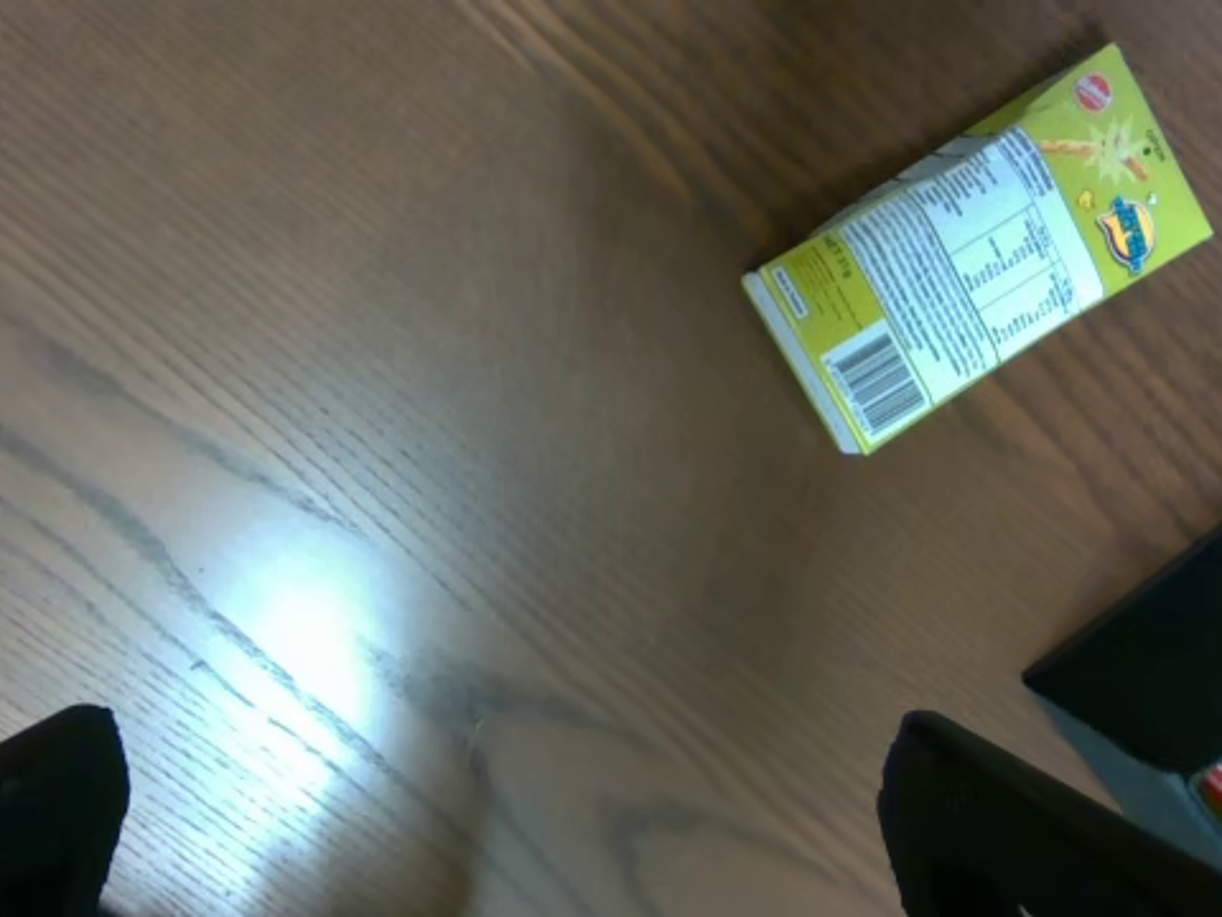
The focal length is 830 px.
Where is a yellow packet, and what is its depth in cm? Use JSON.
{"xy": [1042, 212], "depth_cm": 28.7}
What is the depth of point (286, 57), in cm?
31.1
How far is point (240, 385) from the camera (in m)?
0.327
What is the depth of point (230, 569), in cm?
33.6
